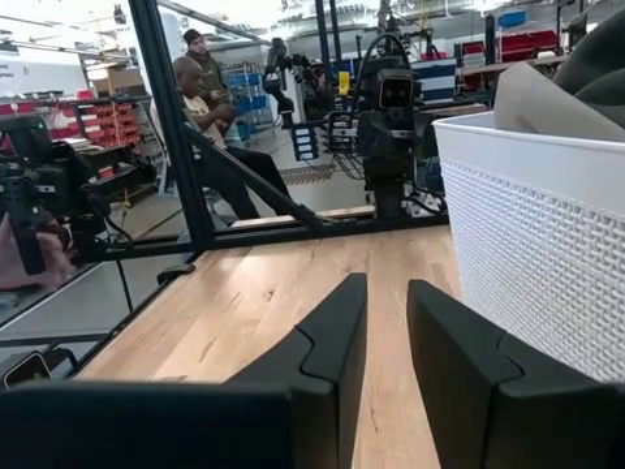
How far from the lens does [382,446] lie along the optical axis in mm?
308

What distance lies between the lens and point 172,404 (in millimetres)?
36

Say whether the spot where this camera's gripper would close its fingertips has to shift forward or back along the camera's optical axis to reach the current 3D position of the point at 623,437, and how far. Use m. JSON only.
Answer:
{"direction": "back", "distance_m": 0.073}

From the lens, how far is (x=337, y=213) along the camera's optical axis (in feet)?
2.77

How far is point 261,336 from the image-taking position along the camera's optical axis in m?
0.49

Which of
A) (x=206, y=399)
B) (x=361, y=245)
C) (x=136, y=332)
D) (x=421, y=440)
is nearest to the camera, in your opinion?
(x=206, y=399)

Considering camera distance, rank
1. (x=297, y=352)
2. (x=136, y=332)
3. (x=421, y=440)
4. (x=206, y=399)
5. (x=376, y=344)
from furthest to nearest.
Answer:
(x=136, y=332) → (x=376, y=344) → (x=421, y=440) → (x=297, y=352) → (x=206, y=399)

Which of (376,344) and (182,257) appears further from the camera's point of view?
(182,257)

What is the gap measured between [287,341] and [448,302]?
0.122 feet

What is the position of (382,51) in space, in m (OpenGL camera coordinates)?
(0.103, 0.268, -0.611)

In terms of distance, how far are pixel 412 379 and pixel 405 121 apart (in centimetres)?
35.1

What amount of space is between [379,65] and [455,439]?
0.58m

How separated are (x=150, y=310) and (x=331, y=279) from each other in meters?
0.26

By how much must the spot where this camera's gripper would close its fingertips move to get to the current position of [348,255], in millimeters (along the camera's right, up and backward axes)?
(40, -16, -568)

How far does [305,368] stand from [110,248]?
0.86 metres

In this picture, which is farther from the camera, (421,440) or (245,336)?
(245,336)

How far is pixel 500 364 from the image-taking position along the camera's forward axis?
6.3 cm

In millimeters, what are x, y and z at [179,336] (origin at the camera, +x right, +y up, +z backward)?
(-162, -125, -526)

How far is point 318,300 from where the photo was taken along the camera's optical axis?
54.8 centimetres

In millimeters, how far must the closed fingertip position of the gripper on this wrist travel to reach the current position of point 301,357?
46

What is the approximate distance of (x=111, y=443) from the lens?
0.04 metres

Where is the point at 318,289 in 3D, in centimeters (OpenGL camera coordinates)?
(0.9, -7.5, -57.7)

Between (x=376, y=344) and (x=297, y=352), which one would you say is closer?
(x=297, y=352)

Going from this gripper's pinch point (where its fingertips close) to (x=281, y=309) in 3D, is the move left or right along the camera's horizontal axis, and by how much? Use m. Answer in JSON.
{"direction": "left", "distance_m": 0.056}

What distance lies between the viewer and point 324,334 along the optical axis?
7.5cm

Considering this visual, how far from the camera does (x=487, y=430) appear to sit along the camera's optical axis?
2.46 inches
